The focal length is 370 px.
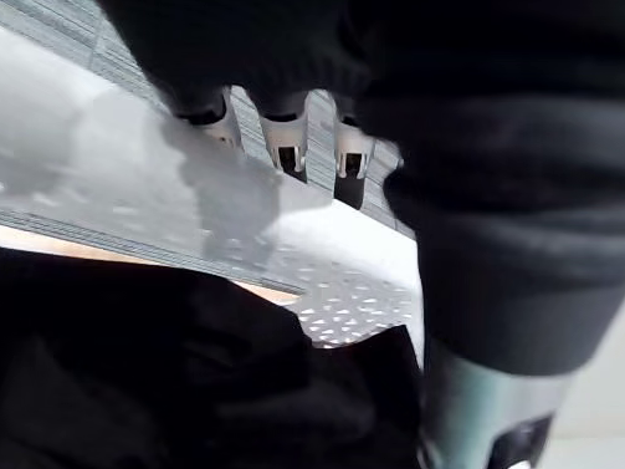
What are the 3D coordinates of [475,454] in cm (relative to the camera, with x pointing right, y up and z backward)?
(2.9, -3.9, -6.2)

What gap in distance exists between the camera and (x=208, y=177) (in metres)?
0.094

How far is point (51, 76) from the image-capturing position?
86mm

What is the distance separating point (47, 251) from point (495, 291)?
0.392ft

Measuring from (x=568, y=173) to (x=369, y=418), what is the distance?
0.128 metres

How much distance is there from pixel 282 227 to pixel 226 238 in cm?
3.6

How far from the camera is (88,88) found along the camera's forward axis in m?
0.083

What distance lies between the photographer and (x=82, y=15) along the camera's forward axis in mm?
769

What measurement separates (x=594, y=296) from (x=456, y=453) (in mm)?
39

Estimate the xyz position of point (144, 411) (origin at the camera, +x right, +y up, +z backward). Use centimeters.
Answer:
(-5.4, -5.7, -12.0)

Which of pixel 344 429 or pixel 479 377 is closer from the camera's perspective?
pixel 479 377

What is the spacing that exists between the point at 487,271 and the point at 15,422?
126 mm

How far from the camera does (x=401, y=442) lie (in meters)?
0.134

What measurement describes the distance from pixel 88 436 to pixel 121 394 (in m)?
0.014

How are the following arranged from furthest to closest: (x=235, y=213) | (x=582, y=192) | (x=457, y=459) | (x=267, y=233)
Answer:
(x=267, y=233), (x=235, y=213), (x=457, y=459), (x=582, y=192)

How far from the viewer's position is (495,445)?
60 millimetres

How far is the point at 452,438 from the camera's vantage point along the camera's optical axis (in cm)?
6.3

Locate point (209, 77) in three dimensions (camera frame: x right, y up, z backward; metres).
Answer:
(-0.018, 0.027, -0.070)

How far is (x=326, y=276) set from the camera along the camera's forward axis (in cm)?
14.3

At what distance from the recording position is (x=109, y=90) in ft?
0.299

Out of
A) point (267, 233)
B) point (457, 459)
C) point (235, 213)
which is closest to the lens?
point (457, 459)

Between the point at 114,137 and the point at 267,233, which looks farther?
the point at 267,233
